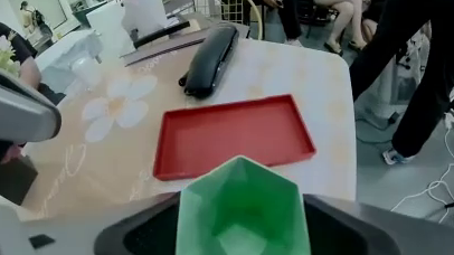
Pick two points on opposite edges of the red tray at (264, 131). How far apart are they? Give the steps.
Actual span ≈ 20.1 cm
Edges: (157, 147), (305, 127)
Span in the image = √((305 − 157)² + (147 − 127)²) = 149 px
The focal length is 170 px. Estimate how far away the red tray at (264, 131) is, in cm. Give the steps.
Depth = focal length × actual span ÷ span in the image = 170 × 20.1 ÷ 149 = 22.9 cm
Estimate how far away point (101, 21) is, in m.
2.330
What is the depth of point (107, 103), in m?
0.282
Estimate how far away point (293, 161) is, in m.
0.195
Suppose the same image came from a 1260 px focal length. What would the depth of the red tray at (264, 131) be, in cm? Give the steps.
Depth = focal length × actual span ÷ span in the image = 1260 × 20.1 ÷ 149 = 170.0 cm
